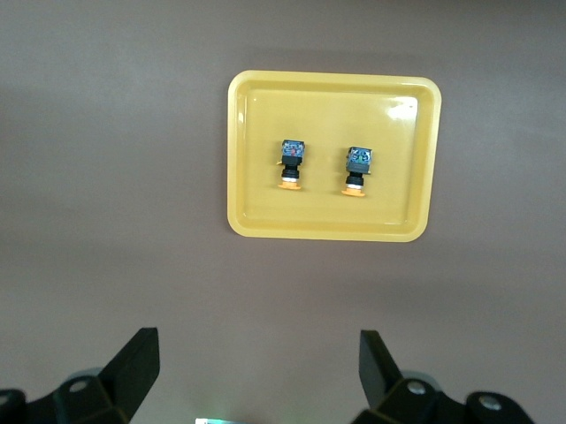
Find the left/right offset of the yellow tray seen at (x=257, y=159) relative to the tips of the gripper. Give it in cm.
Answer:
3.1 cm to the left
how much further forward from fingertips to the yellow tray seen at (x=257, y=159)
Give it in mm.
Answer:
approx. 428 mm
